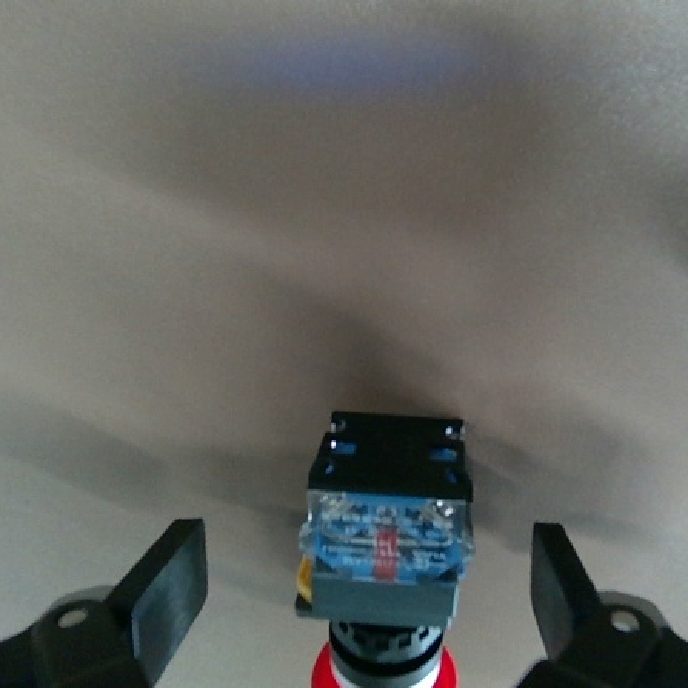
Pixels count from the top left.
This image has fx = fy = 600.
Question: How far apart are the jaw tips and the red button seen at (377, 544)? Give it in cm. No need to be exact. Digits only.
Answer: 4

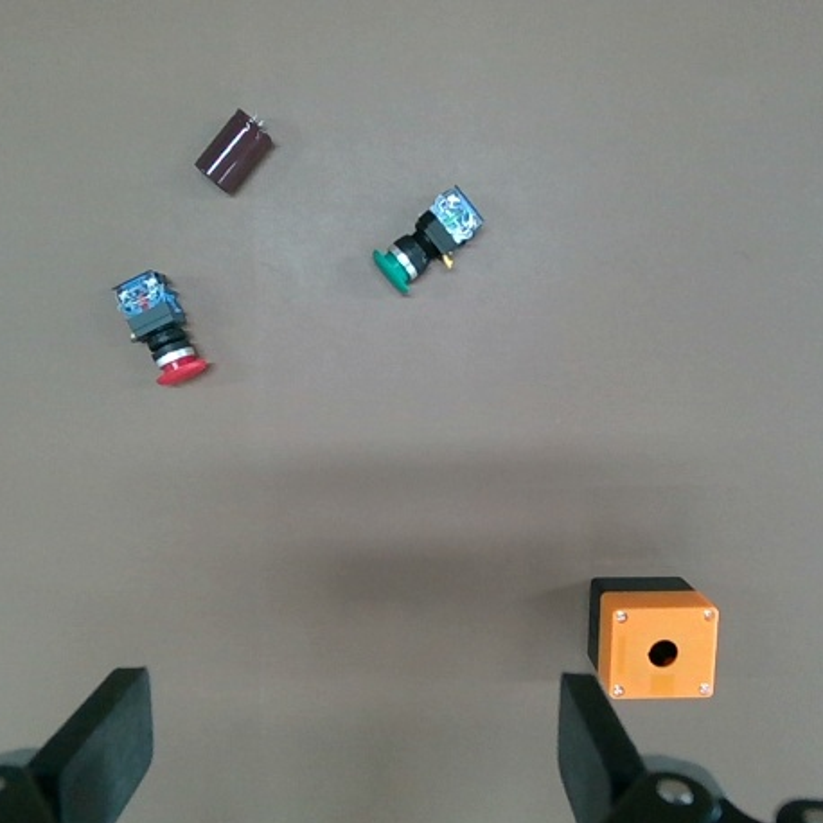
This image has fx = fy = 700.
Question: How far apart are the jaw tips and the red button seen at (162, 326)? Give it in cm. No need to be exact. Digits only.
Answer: 40

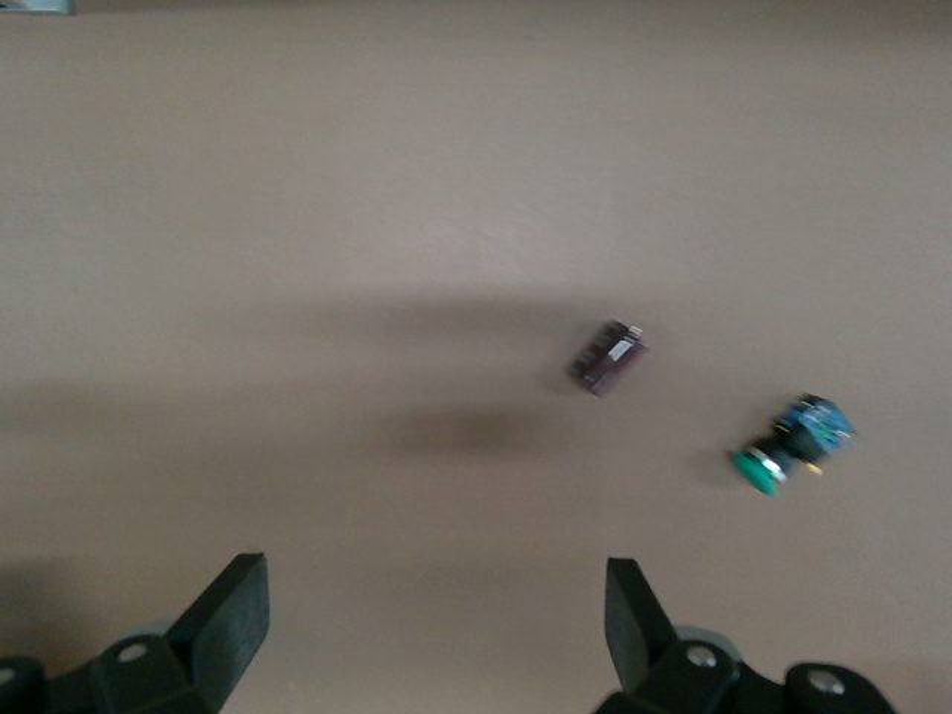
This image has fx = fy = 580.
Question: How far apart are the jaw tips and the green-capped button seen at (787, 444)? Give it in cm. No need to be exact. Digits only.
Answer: 35

